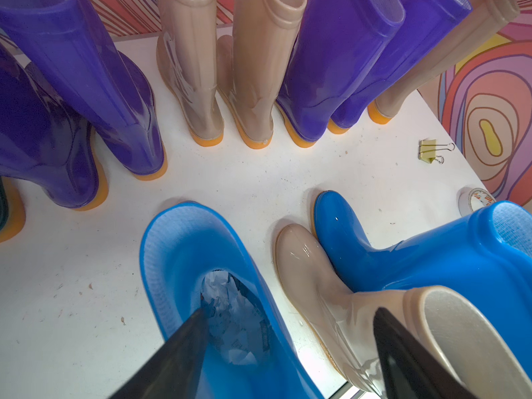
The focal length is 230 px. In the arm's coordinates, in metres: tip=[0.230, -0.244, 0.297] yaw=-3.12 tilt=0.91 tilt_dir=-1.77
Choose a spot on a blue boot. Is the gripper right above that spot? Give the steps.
Blue boot: at (491, 255)
Going straight down, the gripper lands at: (240, 304)
Error right in the image ≈ 0.161 m
Error up in the image ≈ 0.036 m
Image right, in the arm's axes = (cos(yaw), sin(yaw)) = (cos(-3.12), sin(-3.12)) = (-1.000, -0.022)
Image up, in the arm's axes = (-sin(yaw), cos(yaw)) = (0.022, -1.000)
Move = error right × image right + error up × image up = 0.161 × (-1.000, -0.022) + 0.036 × (0.022, -1.000) = (-0.160, -0.040) m
Target = tip + move = (0.230, -0.244) + (-0.160, -0.040) = (0.070, -0.284) m
Length of the move = √((-0.160)² + (-0.040)²) = 0.165 m
Lined up (within 0.02 m)? 0.165 ≥ 0.02, so no
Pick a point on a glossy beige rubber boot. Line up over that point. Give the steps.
Glossy beige rubber boot: at (254, 53)
Going straight down, the gripper lands at: (240, 304)
Error right in the image ≈ -0.021 m, after correcting for the viewing angle (in raw pixels, the point is right of the landing spot)
Error up in the image ≈ 0.255 m
Image right, in the arm's axes = (cos(yaw), sin(yaw)) = (cos(-3.12), sin(-3.12)) = (-1.000, -0.022)
Image up, in the arm's axes = (-sin(yaw), cos(yaw)) = (0.022, -1.000)
Move = error right × image right + error up × image up = -0.021 × (-1.000, -0.022) + 0.255 × (0.022, -1.000) = (0.027, -0.255) m
Target = tip + move = (0.230, -0.244) + (0.027, -0.255) = (0.257, -0.499) m
Length of the move = √(0.027² + (-0.255)²) = 0.256 m
Lined up before moving (within 0.02 m)? 0.256 ≥ 0.02, so no
